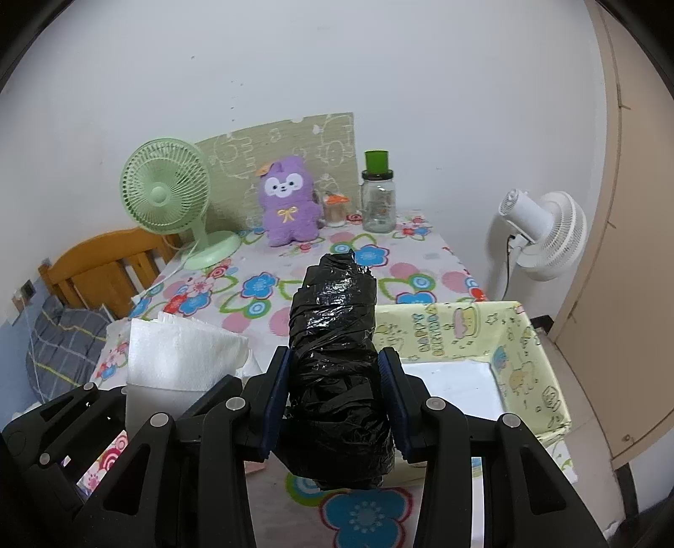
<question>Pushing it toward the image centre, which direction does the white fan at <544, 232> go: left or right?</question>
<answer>left</answer>
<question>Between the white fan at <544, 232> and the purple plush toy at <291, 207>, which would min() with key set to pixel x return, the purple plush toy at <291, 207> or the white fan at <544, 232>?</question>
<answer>the purple plush toy</answer>
